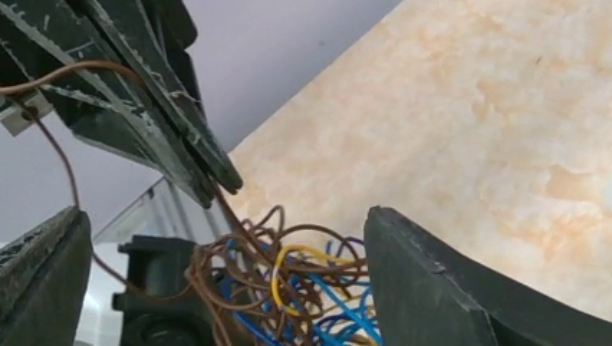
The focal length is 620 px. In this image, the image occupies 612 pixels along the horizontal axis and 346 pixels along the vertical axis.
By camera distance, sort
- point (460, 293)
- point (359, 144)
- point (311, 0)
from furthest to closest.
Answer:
point (311, 0) → point (359, 144) → point (460, 293)

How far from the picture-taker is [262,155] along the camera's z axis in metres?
0.70

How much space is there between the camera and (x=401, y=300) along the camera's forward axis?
4.90 inches

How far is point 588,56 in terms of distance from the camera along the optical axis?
53.2 centimetres

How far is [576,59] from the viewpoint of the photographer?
537 mm

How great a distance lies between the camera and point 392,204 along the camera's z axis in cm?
55.9

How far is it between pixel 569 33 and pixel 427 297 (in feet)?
1.69

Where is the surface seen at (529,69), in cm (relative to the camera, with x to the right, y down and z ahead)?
(19.4, -9.2, 55.9)

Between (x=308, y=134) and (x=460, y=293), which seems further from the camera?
(x=308, y=134)

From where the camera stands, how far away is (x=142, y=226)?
0.75 metres

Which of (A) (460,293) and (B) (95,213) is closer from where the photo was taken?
(A) (460,293)

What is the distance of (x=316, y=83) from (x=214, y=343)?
346mm

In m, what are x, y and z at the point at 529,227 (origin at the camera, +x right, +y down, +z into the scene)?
(0.162, 0.039, 0.475)

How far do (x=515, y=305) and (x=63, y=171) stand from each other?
713 mm

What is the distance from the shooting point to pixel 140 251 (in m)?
0.46

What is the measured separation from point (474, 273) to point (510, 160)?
1.431ft

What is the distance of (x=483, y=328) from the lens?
0.09m

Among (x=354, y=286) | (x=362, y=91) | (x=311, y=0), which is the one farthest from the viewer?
(x=311, y=0)

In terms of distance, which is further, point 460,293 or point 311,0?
point 311,0

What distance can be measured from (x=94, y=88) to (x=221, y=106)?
1.924ft

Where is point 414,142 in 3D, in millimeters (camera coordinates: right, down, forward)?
(99, -29, 586)

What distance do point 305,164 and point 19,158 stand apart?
33.6cm

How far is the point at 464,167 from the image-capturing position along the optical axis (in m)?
0.54
